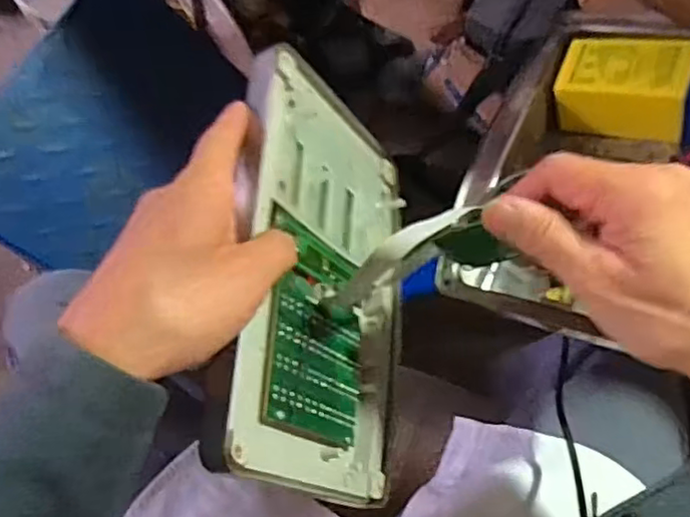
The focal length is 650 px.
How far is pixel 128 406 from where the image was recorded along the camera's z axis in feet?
0.834

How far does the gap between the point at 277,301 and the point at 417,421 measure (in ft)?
0.707

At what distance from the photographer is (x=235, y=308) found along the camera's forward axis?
0.272m

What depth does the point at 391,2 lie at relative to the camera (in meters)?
0.932

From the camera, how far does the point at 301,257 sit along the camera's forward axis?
0.372m

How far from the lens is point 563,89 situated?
461mm

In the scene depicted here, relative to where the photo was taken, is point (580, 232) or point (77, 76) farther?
point (77, 76)

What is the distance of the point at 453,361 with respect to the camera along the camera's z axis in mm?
904

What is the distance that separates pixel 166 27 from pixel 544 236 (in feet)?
2.046

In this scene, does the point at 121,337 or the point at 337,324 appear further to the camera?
the point at 337,324

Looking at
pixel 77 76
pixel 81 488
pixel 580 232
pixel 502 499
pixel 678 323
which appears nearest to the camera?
pixel 81 488

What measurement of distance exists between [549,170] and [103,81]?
0.608 m

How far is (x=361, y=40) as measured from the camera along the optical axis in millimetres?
1048

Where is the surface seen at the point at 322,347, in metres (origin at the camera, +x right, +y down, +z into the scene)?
(-0.013, 0.051, 0.375)

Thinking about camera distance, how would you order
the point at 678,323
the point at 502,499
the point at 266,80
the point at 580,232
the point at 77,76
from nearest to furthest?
the point at 678,323 → the point at 580,232 → the point at 266,80 → the point at 502,499 → the point at 77,76

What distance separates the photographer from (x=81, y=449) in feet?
0.797

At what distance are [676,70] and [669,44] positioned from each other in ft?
0.073

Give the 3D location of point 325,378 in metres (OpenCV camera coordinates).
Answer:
(-0.012, 0.069, 0.372)

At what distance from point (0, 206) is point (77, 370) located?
0.537 metres

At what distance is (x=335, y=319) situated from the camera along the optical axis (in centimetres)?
39.5

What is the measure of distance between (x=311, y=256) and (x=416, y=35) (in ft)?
2.169

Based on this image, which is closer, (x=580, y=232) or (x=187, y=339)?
(x=187, y=339)

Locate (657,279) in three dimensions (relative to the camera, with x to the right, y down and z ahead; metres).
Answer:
(0.131, 0.009, 0.283)
